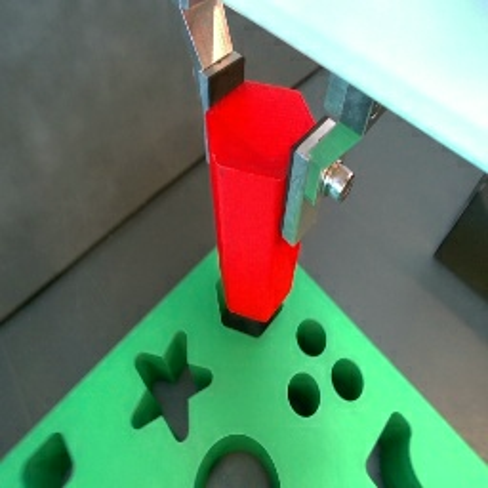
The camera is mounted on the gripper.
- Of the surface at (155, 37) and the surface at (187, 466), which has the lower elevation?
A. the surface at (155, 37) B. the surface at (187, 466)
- B. the surface at (187, 466)
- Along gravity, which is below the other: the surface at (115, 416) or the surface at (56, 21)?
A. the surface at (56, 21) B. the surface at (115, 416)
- B. the surface at (115, 416)
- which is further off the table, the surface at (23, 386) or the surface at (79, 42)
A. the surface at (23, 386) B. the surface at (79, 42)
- B. the surface at (79, 42)
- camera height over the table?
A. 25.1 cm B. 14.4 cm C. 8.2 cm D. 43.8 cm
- A. 25.1 cm
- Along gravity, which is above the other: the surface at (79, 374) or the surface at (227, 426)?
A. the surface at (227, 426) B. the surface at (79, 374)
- A. the surface at (227, 426)
